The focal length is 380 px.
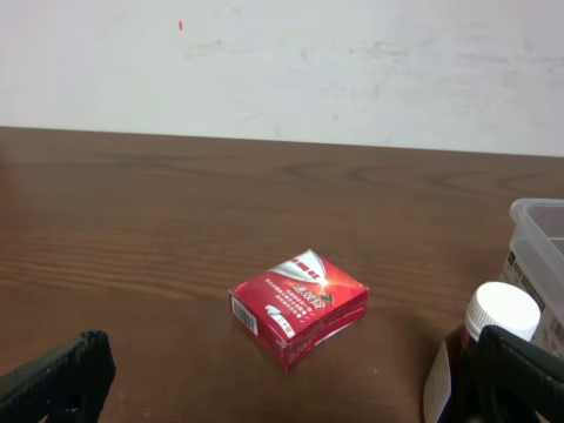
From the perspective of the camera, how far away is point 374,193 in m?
0.493

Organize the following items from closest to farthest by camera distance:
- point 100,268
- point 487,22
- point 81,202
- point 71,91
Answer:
point 100,268 < point 81,202 < point 487,22 < point 71,91

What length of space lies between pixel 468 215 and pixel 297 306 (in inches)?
10.99

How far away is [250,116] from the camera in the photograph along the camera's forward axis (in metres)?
0.624

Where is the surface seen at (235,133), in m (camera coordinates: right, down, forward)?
(-0.078, -0.131, 0.642)

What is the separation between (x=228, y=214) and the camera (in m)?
0.445

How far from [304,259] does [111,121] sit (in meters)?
0.496

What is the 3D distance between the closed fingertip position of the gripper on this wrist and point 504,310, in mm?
137

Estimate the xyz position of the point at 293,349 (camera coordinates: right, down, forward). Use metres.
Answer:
(0.008, 0.096, 0.265)

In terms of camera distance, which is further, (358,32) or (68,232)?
(358,32)

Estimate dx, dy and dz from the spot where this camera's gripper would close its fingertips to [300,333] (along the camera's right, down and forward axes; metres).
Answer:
(0.013, 0.050, 0.167)

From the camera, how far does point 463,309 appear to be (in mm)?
326

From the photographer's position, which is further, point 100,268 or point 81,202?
point 81,202

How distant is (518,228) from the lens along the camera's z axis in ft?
0.934

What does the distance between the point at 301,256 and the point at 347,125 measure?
0.349 metres

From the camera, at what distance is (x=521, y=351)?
0.232ft

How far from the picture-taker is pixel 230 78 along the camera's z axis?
59.5cm

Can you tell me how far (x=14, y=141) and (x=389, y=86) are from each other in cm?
60.2

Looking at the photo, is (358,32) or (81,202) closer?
(81,202)

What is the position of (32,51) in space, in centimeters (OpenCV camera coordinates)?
(-39.9, -25.6, 60.7)

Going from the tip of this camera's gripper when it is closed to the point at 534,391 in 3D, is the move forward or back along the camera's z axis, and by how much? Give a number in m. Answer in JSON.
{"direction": "back", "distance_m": 0.031}

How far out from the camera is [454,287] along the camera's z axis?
13.76 inches

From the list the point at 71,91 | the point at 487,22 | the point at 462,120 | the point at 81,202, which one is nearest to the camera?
the point at 81,202

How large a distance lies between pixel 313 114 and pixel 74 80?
39.5cm

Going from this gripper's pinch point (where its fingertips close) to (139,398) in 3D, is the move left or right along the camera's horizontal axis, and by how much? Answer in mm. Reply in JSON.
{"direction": "left", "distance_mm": 96}

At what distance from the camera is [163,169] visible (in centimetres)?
53.9

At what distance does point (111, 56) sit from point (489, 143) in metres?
0.615
